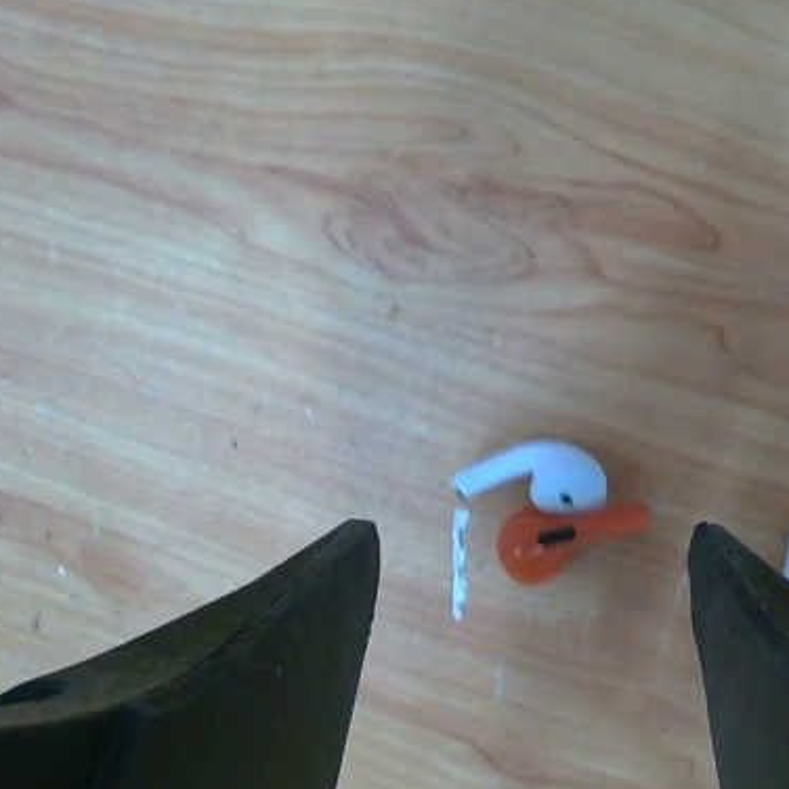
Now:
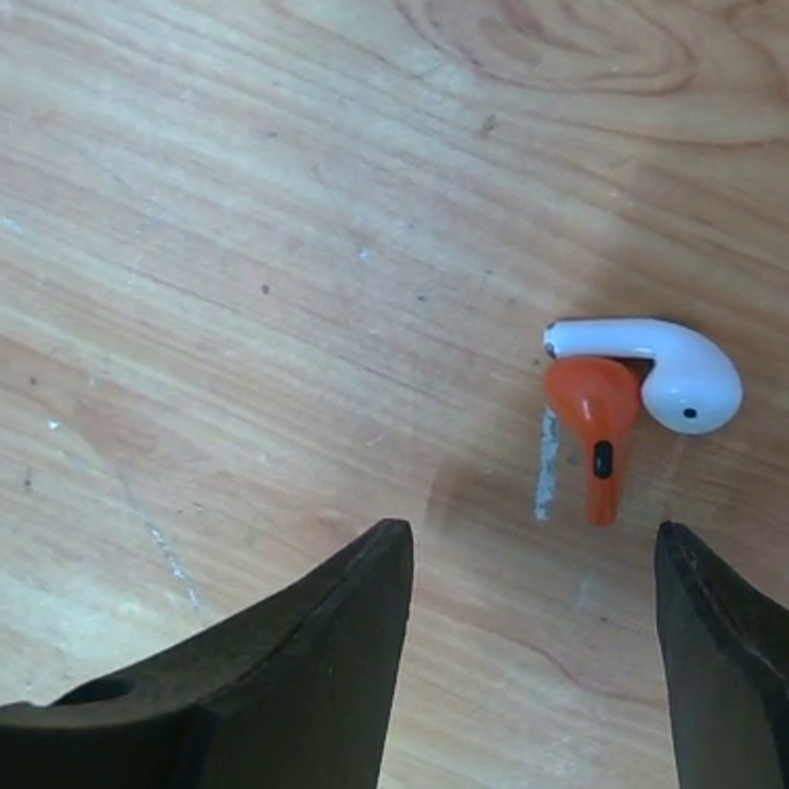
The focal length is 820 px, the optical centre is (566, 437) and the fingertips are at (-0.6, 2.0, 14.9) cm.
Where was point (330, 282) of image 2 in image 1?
[283, 435]
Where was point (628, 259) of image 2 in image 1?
[504, 399]
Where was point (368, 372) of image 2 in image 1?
[314, 505]
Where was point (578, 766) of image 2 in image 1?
out of view
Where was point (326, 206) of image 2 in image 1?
[280, 378]
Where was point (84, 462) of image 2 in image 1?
[86, 602]
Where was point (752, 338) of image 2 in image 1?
[605, 450]
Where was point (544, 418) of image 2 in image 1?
[453, 530]
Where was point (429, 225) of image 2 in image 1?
[355, 386]
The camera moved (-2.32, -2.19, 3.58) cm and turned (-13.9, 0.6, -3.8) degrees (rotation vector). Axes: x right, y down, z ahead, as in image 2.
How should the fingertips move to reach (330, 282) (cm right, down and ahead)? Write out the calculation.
Same point in image 1: (283, 435)
Lens distortion: small
With the camera's turn undone = (283, 435) rotated by (13.9, -0.6, 3.8) degrees = (271, 212)
Parallax in y = 212 − 282 = -70 px
Pixels from centre = 212 − 437 = -225 px
Depth = (focal length × move down − pixels from centre × move ahead) ÷ parallax = (820 × (-2.19) − (-225) × 3.58) ÷ (-70) = (-1795.8 − (-805.5)) ÷ (-70) = -990.3 ÷ (-70) = 14.1 cm
Right of the camera = (x − centre x) × depth ÷ focal length = (330 − 566) × 14.1 ÷ 820 = -4.1 cm
Down from the camera = (y − centre y) × depth ÷ focal length = (282 − 437) × 14.1 ÷ 820 = -2.7 cm
From the fingertips = (right, down, depth) − fingertips = (-4.1, -2.7, 14.1) − (-0.6, 2.0, 14.9) = (-3.5, -4.7, -0.8) cm
Between the fingers? no
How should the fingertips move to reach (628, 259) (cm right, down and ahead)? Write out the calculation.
Same point in image 1: (504, 399)
Lens distortion: small
With the camera's turn undone = (504, 399) rotated by (13.9, -0.6, 3.8) degrees = (502, 189)
Parallax in x = 502 − 628 = -126 px
Pixels from centre = 502 − 566 = -64 px
Depth = (focal length × move right − pixels from centre × move ahead) ÷ parallax = (820 × (-2.32) − (-64) × 3.58) ÷ (-126) = (-1902.4 − (-229.12)) ÷ (-126) = -1673.28 ÷ (-126) = 13.3 cm
Right of the camera = (x − centre x) × depth ÷ focal length = (628 − 566) × 13.3 ÷ 820 = 1.0 cm
Down from the camera = (y − centre y) × depth ÷ focal length = (259 − 437) × 13.3 ÷ 820 = -2.9 cm
From the fingertips = (right, down, depth) − fingertips = (1.0, -2.9, 13.3) − (-0.6, 2.0, 14.9) = (1.6, -4.9, -1.6) cm
Between the fingers? no
